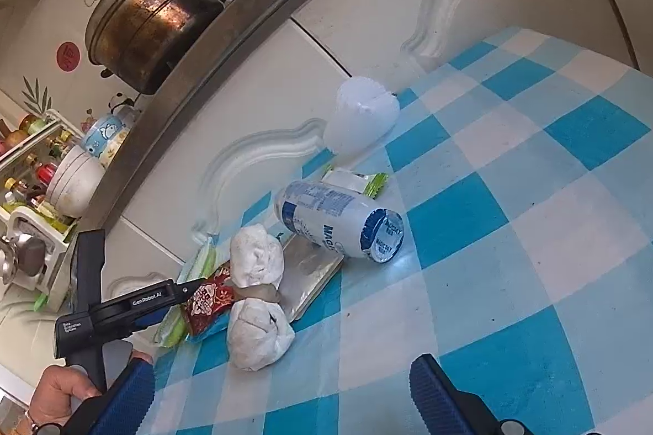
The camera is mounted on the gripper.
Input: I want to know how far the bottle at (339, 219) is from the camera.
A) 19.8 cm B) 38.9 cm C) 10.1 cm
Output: A
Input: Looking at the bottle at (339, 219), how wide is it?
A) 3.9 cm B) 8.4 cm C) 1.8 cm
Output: A
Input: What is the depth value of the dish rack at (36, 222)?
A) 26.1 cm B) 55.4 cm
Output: B
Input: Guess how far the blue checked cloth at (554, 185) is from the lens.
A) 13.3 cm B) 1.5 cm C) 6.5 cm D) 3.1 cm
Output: A
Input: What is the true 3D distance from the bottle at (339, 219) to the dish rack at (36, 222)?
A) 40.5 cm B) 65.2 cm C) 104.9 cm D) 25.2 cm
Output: B
